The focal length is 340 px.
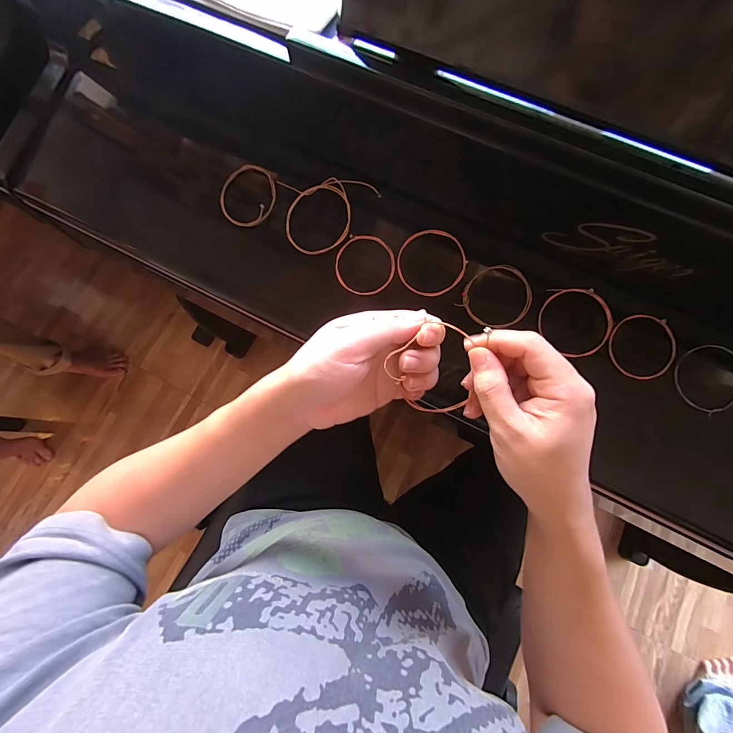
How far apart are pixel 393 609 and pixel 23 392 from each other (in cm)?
147.7

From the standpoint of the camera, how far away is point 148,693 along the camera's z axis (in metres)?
0.159

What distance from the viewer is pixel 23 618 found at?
0.644ft

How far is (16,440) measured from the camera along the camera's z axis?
3.427 feet

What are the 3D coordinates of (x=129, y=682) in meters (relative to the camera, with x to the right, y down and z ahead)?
(-0.112, 0.149, 0.162)

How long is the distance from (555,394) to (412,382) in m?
0.087

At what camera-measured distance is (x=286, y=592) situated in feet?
0.782

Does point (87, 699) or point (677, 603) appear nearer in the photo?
point (87, 699)

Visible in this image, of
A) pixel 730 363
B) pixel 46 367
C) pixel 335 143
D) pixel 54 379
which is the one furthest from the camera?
pixel 54 379

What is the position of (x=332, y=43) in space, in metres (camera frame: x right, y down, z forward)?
(-0.028, -0.268, 0.286)

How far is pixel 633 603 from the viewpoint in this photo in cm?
92.9

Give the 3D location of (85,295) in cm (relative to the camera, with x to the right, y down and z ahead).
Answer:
(-100.7, -25.6, 123.3)

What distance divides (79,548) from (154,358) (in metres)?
1.073

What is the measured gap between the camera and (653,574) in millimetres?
934

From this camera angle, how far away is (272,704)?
0.166 meters

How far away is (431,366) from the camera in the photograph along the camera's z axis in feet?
0.774

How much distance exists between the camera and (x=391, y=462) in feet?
3.500

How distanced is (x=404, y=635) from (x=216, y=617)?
15.2 cm

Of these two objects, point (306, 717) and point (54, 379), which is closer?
point (306, 717)

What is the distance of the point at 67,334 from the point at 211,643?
138.7 cm

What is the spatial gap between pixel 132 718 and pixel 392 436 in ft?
3.115

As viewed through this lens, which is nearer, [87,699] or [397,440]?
[87,699]

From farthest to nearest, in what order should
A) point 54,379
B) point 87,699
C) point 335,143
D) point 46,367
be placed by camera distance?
point 54,379 > point 46,367 > point 335,143 > point 87,699
